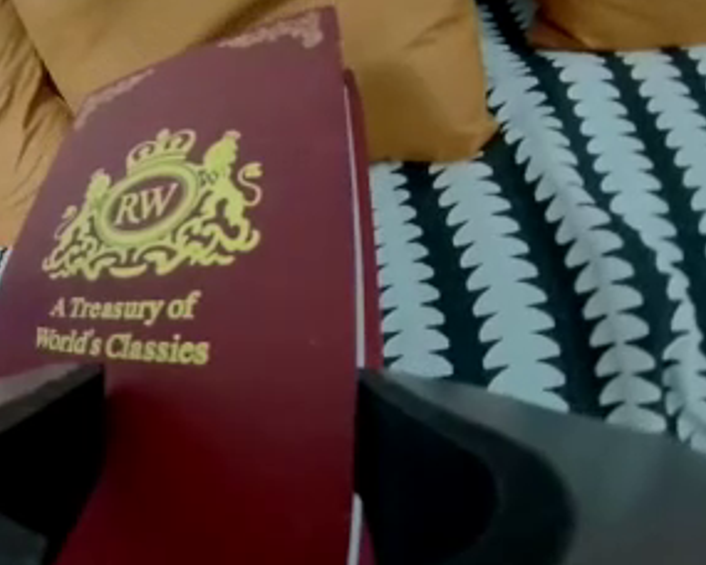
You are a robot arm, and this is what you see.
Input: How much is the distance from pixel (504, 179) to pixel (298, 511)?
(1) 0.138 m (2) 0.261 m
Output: (2)
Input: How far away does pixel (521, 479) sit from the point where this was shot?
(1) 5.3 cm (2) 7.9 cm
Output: (1)
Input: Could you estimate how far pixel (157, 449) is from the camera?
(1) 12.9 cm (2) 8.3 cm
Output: (2)
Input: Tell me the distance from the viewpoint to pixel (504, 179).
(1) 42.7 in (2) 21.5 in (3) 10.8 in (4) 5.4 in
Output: (3)
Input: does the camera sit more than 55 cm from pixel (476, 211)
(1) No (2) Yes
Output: (1)
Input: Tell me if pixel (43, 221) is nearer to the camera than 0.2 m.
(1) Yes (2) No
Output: (1)
